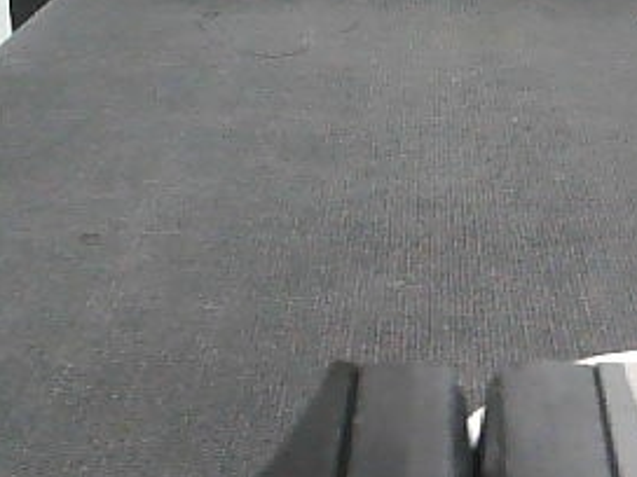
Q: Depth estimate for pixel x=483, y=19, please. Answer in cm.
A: 75.4 cm
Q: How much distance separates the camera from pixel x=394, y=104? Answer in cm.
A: 61.6 cm
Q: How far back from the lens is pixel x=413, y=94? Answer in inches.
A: 24.8 in
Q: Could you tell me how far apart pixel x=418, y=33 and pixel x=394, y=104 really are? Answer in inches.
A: 5.0 in
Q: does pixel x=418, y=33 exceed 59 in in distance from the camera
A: no
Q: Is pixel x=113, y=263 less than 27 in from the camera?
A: yes
